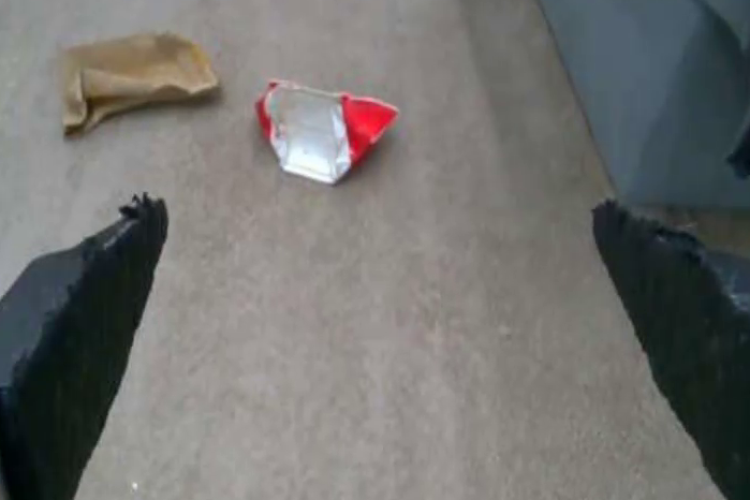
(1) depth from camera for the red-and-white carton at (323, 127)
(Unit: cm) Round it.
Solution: 55 centimeters
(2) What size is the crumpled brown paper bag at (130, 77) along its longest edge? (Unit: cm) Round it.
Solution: 16 centimeters
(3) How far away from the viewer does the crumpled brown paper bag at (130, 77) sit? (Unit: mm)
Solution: 602 millimeters
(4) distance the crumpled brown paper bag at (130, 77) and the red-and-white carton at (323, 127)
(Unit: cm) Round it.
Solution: 24 centimeters
